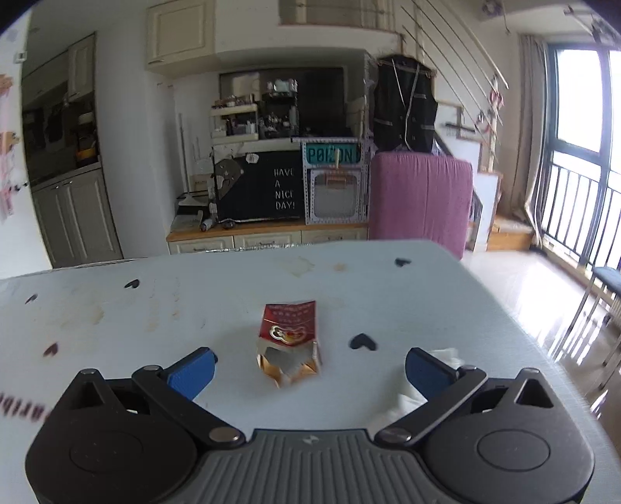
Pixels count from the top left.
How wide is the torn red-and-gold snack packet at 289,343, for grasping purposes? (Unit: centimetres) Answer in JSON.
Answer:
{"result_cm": 5.1}
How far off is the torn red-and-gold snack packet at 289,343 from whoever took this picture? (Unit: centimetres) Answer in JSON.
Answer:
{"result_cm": 24.1}
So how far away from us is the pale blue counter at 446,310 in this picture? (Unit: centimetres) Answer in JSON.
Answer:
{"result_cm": 30.7}
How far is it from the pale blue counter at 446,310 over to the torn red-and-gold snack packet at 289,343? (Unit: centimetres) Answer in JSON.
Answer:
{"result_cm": 18.9}
